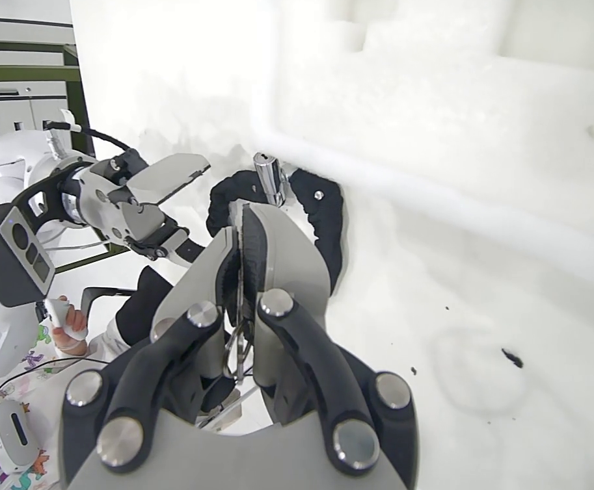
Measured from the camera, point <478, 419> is 24.6 centimetres away.
